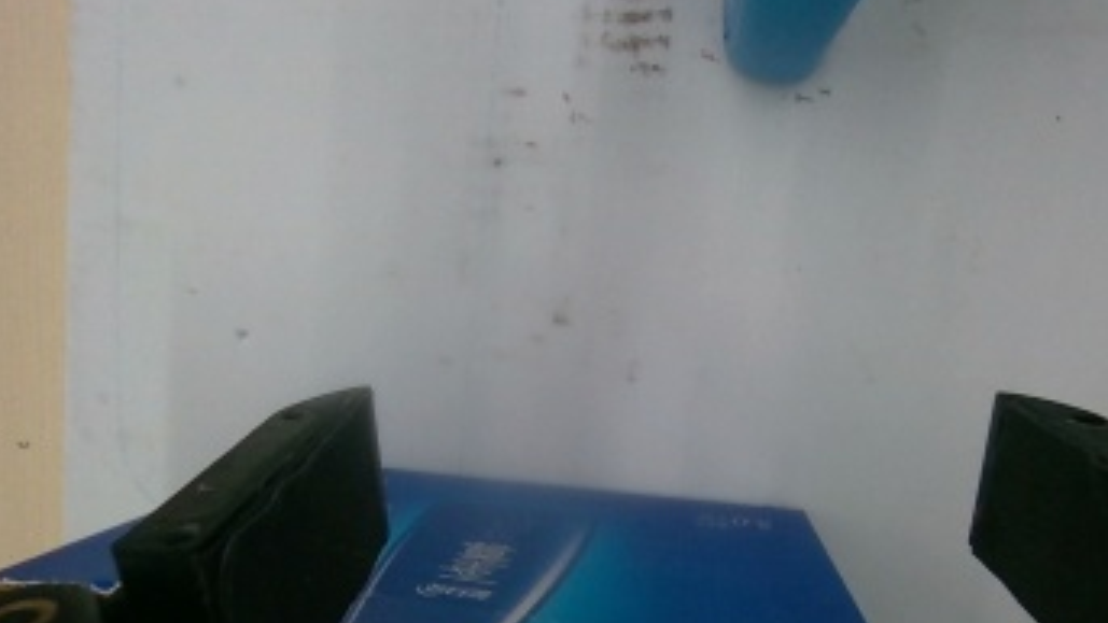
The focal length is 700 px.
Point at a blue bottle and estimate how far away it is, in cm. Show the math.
Location: (767, 37)
Opposite edges: (725, 35), (835, 35)
Span in pixels = 835 − 725 = 110 px
Actual span ≈ 4.3 cm
Depth = focal length × actual span ÷ span in pixels = 700 × 4.3 ÷ 110 = 27.4 cm
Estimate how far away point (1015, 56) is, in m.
0.294
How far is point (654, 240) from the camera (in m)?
0.314
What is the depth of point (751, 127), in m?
0.306
